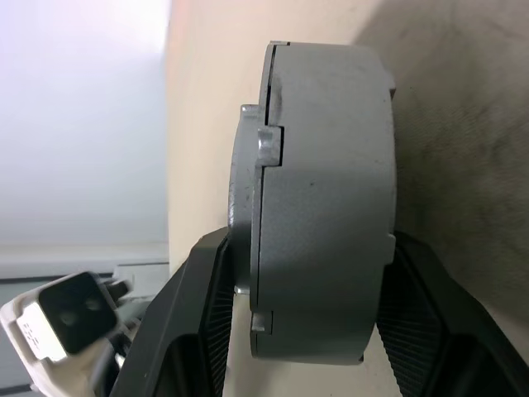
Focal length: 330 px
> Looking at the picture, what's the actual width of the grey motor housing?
0.039 m
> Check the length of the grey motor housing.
0.080 m
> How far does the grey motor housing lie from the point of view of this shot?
0.066 m
